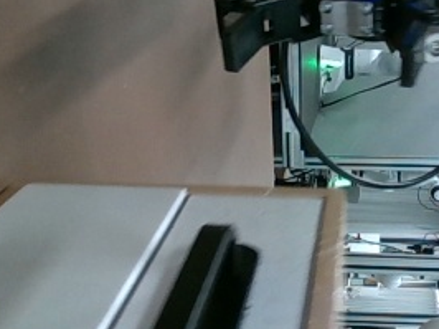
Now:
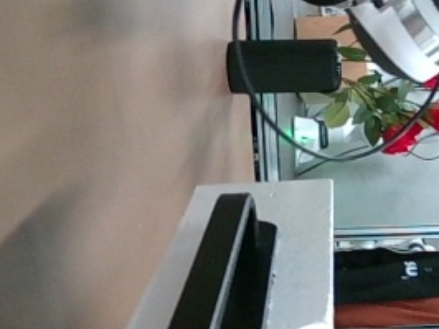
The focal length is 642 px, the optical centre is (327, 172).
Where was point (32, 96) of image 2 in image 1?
out of view
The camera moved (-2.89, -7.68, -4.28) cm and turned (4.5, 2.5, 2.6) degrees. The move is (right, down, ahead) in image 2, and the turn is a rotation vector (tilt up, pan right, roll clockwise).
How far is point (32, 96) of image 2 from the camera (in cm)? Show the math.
In image 1: out of view, so can't triangulate
Depth by eye: about 41.5 cm
